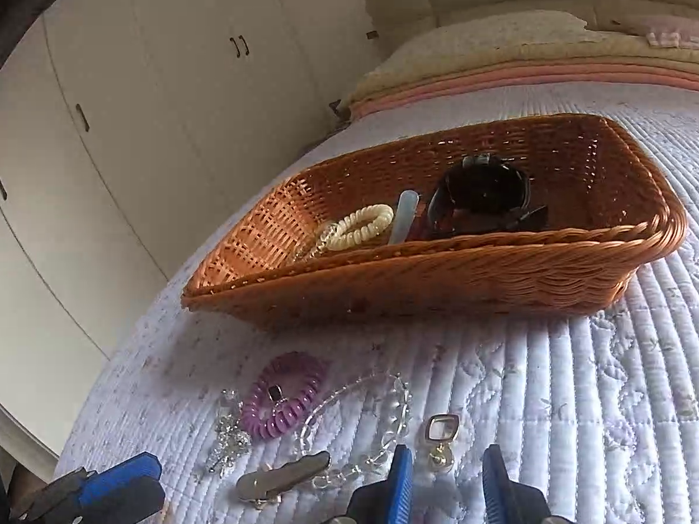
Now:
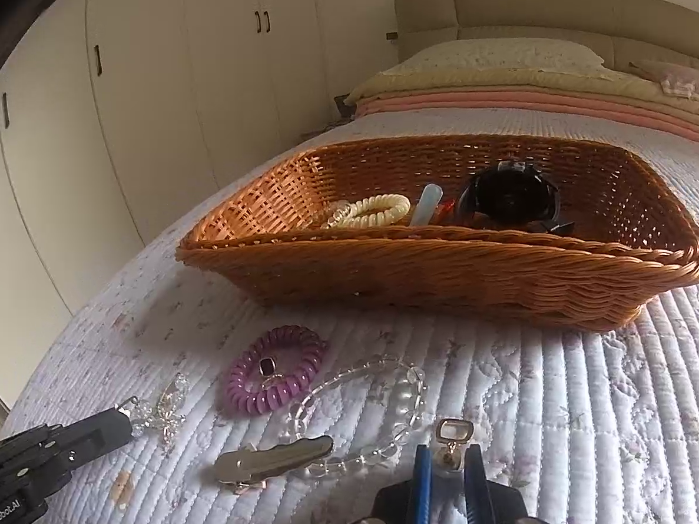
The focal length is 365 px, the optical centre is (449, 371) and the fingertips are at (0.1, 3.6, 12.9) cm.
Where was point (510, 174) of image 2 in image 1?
[476, 168]
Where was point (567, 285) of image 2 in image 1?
[531, 278]
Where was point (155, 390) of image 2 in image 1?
[185, 424]
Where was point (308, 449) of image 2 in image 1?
[310, 464]
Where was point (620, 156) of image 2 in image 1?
[595, 124]
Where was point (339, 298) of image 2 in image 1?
[336, 316]
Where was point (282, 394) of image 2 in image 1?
[288, 417]
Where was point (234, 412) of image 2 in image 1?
[251, 438]
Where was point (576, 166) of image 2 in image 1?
[553, 142]
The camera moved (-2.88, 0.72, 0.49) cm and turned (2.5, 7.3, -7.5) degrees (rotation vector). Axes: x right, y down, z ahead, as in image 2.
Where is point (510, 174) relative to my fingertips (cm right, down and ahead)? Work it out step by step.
Match in image 1: (476, 168)
Lens distortion: large, but it has little effect on this depth
Corrected for the turn = (476, 168) rotated by (-2.5, -7.3, 7.5) degrees = (454, 191)
Disparity in x = 454 - 510 = -56 px
Pixels from centre = 454 - 449 = 5 px
Depth = (focal length · move right - pixels from centre · move ahead) / disparity = (365 · (-2.88) - 5 · 0.49) / (-56) = (-1051.2 - 2.45) / (-56) = -1053.65 / (-56) = 18.8 cm
Right of the camera ≈ 3.6 cm
Down from the camera ≈ -11.5 cm
From the fingertips = (right, down, depth) - fingertips = (3.6, -11.5, 18.8) - (0.1, 3.6, 12.9) = (3.5, -15.1, 5.9) cm
Between the fingers? no
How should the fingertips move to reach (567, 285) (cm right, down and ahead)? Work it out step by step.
Match in image 1: (531, 278)
Lens distortion: small
Corrected for the turn = (531, 278) rotated by (-2.5, -7.3, 7.5) degrees = (493, 305)
Disparity in x = 493 - 567 = -74 px
Pixels from centre = 493 - 449 = 44 px
Depth = (focal length · move right - pixels from centre · move ahead) / disparity = (365 · (-2.88) - 44 · 0.49) / (-74) = (-1051.2 - 21.56) / (-74) = -1072.76 / (-74) = 14.5 cm
Right of the camera ≈ 5.0 cm
Down from the camera ≈ -3.6 cm
From the fingertips = (right, down, depth) - fingertips = (5.0, -3.6, 14.5) - (0.1, 3.6, 12.9) = (4.9, -7.2, 1.6) cm
Between the fingers? no
